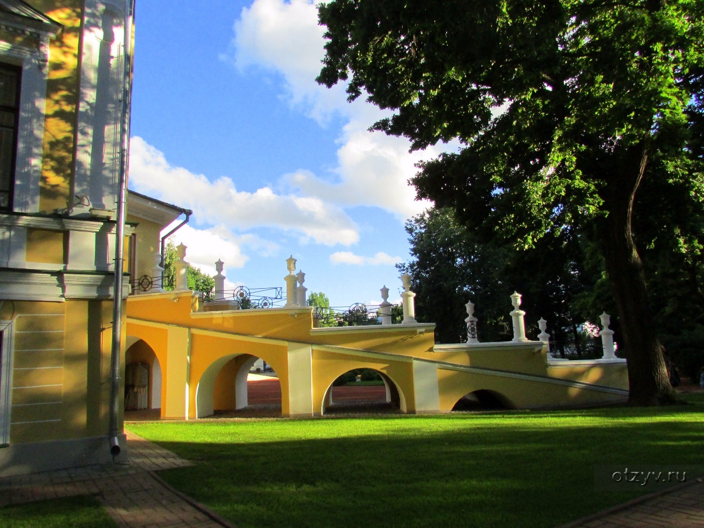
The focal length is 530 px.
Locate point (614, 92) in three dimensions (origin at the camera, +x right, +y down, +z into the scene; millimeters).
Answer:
(5428, -3552, 11055)

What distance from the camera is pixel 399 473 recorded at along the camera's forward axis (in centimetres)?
629

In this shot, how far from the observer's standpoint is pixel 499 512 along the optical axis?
15.9ft

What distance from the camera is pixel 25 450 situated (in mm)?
7414

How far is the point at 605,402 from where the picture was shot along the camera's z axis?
16.7 metres

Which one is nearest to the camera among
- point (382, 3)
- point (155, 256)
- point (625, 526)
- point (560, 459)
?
point (625, 526)

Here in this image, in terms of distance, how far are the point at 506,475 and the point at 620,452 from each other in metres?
2.07

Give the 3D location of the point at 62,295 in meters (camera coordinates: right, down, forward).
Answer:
(-4.27, 0.46, 7.91)

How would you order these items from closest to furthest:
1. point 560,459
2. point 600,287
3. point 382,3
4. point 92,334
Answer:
1. point 560,459
2. point 92,334
3. point 382,3
4. point 600,287

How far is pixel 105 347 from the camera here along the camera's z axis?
8180 mm

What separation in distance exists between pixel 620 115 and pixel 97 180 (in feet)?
32.7

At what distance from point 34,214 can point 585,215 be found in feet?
36.9

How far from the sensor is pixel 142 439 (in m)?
10.2

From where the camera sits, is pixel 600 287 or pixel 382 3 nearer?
pixel 382 3

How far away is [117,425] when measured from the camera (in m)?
7.98

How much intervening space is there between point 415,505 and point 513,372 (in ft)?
39.4

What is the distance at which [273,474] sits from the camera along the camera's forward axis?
21.1 ft

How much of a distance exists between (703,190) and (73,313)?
1493cm

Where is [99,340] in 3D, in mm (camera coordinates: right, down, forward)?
(-3834, 1167, 8133)

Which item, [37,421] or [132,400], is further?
[132,400]

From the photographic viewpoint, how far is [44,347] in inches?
305

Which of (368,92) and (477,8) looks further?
(368,92)

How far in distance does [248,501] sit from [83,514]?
1.59 meters
